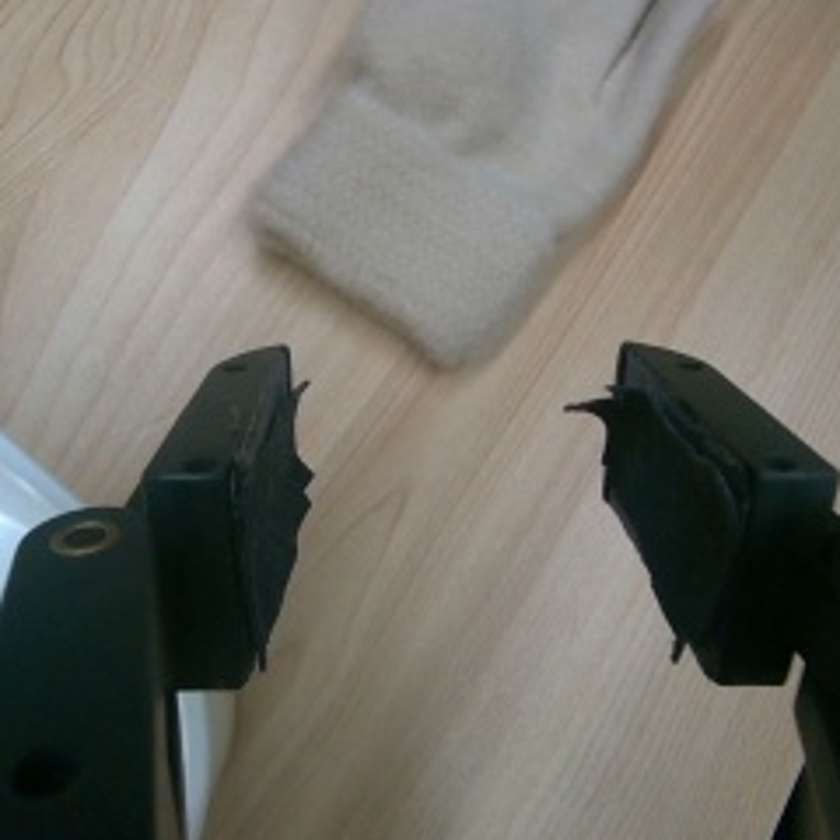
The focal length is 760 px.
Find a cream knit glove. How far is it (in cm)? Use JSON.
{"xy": [470, 148], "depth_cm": 21.4}
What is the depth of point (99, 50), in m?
0.23
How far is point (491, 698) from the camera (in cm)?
19.1
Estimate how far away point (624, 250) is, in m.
0.23
